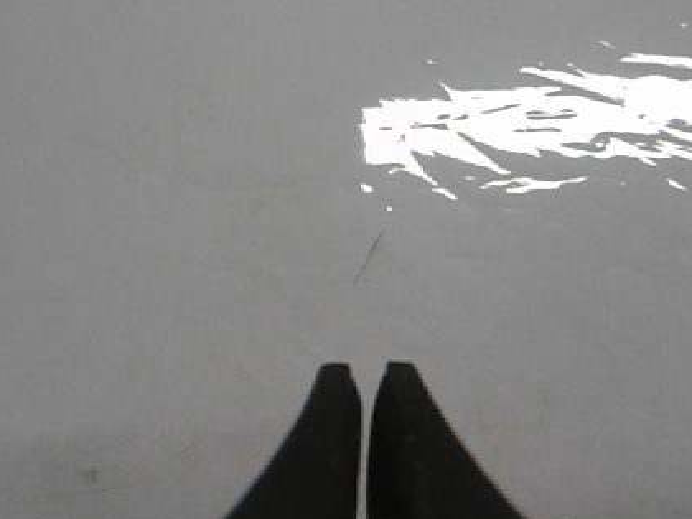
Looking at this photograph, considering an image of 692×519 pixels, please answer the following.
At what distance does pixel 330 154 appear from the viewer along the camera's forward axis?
0.23 metres

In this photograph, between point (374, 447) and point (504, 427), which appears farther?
point (504, 427)

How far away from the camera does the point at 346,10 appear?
9.66 inches

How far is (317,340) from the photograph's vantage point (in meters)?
0.21

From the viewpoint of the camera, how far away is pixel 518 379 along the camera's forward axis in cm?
20.8

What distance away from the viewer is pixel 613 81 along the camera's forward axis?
0.774 feet

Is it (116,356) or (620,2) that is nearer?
(116,356)

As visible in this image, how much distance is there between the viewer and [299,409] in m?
0.21

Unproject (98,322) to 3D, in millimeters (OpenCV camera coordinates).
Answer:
(-64, 16, 215)

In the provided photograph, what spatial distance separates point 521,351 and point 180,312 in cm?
8.9

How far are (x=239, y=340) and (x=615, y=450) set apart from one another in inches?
3.81

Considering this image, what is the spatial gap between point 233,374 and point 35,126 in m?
0.09

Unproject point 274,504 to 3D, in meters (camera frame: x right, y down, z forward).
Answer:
(-0.007, 0.023, 0.080)

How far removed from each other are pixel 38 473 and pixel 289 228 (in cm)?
8.5

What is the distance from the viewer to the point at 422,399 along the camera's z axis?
101 millimetres

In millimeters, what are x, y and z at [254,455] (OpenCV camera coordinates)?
(-22, 47, 203)

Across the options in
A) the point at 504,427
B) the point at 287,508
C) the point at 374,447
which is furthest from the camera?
the point at 504,427

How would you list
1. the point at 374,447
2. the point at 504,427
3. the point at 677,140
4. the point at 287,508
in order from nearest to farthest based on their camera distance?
the point at 287,508 → the point at 374,447 → the point at 504,427 → the point at 677,140

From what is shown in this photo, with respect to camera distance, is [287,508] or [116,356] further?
[116,356]

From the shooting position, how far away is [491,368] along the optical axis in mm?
209

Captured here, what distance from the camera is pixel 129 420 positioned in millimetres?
207

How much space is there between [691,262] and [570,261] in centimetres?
3.2

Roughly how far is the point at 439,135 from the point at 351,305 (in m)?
0.06
